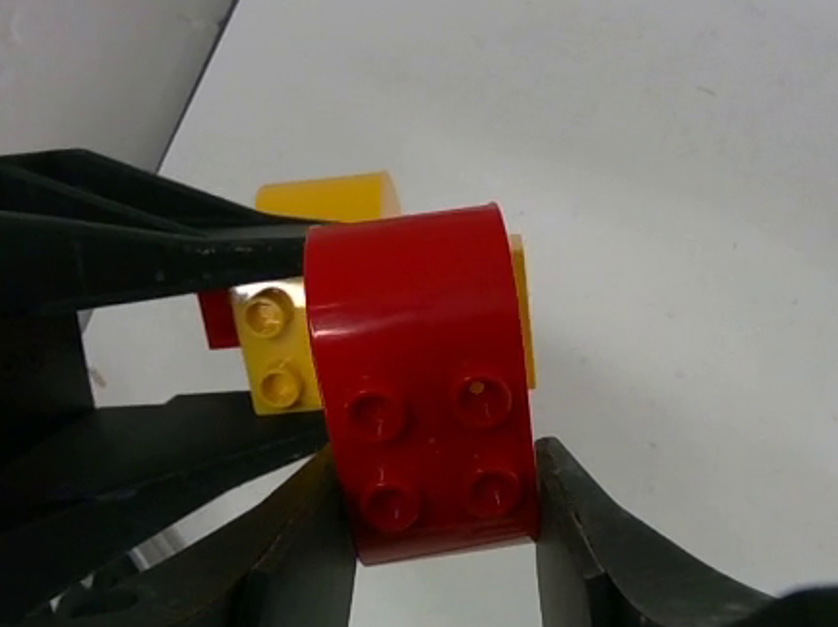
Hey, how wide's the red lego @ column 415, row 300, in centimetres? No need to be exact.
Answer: 3 cm
